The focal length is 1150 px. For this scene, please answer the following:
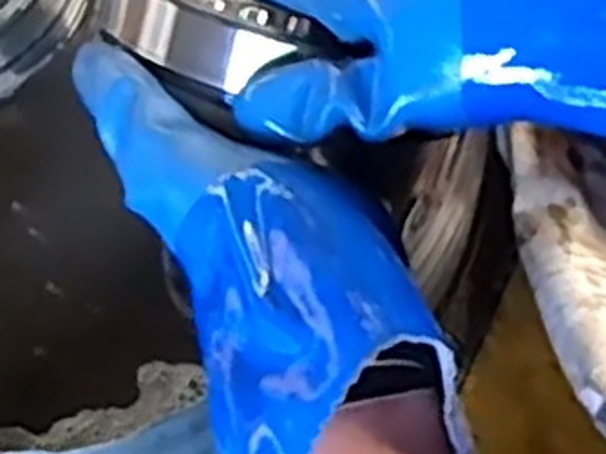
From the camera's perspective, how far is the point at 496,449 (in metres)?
0.847

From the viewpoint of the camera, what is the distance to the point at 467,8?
14.61 inches

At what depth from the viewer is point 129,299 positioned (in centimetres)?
57.1

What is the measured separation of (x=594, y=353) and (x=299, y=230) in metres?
0.495

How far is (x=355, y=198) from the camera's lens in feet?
1.318

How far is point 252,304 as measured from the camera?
367mm

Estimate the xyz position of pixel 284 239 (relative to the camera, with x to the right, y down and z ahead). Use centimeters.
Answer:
(-0.6, 0.4, 36.9)

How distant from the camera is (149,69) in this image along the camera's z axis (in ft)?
1.412

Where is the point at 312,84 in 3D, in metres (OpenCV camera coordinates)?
(0.003, -0.050, 0.401)

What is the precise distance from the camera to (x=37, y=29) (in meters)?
0.620

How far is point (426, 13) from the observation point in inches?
14.87

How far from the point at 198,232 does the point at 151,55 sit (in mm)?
78

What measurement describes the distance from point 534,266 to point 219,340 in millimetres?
522

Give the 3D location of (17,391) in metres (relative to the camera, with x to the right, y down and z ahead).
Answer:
(-0.140, 0.080, 0.558)

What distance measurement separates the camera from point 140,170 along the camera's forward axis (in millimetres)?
412
